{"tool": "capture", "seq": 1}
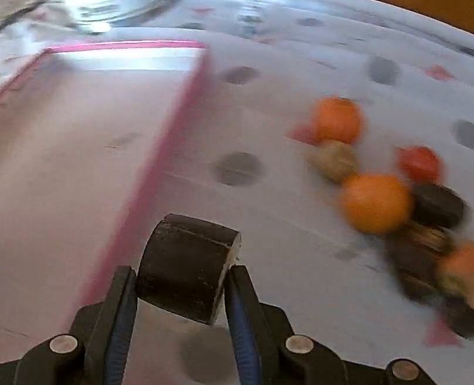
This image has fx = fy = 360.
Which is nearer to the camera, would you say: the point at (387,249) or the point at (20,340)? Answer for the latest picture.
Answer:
point at (20,340)
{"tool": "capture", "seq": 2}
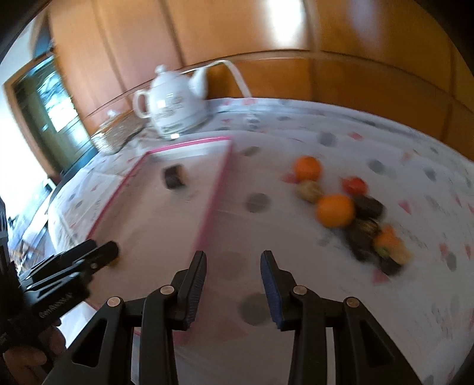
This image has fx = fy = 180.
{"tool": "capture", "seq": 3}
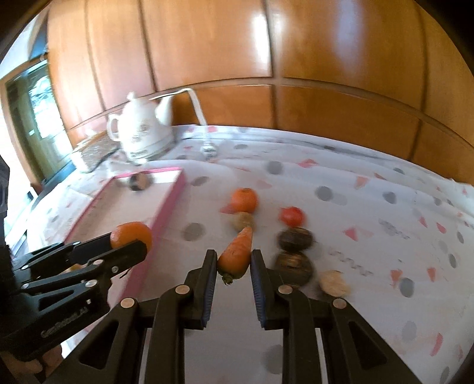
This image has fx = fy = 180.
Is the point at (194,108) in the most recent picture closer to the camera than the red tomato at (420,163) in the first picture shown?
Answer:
No
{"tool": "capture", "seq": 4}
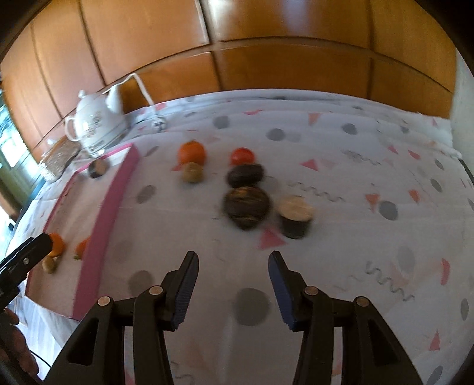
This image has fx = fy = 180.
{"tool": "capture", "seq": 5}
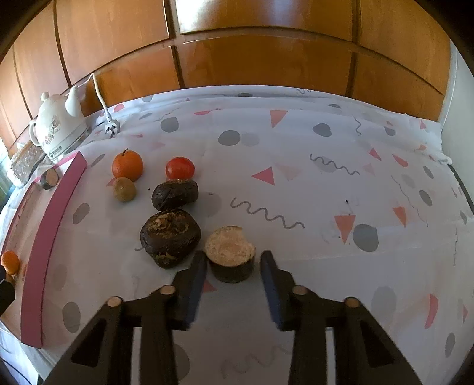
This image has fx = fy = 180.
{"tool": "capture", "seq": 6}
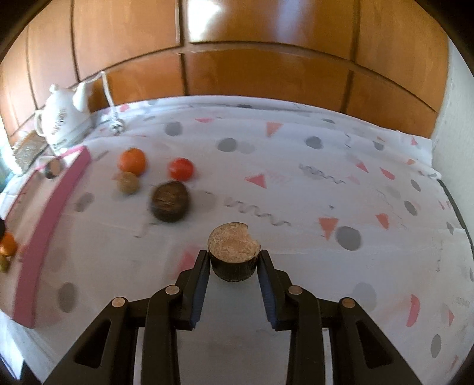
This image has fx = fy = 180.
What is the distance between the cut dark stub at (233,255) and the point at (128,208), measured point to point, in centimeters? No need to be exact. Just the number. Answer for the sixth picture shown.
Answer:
13
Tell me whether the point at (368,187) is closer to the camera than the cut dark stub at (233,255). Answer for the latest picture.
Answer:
No
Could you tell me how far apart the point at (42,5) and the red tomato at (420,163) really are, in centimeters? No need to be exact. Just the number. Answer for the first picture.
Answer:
64
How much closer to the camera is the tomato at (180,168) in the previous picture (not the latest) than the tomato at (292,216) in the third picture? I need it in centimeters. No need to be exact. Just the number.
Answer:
5
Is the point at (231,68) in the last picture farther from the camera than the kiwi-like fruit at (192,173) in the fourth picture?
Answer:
Yes
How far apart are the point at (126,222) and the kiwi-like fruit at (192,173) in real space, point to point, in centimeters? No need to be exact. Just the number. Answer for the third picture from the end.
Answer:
10
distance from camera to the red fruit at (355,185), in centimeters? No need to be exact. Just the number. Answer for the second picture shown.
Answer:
19
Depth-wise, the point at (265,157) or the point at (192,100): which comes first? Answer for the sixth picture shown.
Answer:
point at (265,157)
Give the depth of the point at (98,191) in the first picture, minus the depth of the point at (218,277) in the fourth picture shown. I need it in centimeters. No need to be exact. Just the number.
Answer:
8
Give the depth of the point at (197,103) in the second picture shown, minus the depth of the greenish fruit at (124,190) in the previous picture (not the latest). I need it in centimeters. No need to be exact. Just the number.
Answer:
22
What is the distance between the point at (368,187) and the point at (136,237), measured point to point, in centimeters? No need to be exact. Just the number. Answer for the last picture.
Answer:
29
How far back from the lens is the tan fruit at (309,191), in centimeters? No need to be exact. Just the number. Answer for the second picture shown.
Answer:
19
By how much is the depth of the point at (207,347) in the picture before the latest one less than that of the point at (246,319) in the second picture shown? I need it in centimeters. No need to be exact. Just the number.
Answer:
4
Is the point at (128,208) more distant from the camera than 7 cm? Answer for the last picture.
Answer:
Yes
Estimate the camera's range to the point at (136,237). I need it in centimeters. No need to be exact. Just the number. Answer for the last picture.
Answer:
15
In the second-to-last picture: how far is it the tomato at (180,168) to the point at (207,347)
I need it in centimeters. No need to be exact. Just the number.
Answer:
16
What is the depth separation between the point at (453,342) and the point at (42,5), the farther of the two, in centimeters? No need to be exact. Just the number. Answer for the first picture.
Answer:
36
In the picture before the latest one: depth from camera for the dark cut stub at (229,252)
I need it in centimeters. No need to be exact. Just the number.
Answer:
11
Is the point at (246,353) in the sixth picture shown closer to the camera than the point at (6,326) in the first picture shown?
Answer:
Yes
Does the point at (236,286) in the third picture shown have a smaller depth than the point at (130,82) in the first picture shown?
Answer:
Yes
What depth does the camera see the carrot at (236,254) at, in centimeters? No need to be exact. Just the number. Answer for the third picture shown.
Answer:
11
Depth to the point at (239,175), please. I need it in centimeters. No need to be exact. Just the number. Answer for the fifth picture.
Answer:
19
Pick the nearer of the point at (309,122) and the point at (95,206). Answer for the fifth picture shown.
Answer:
point at (95,206)
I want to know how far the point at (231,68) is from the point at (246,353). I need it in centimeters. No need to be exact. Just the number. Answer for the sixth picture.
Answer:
46
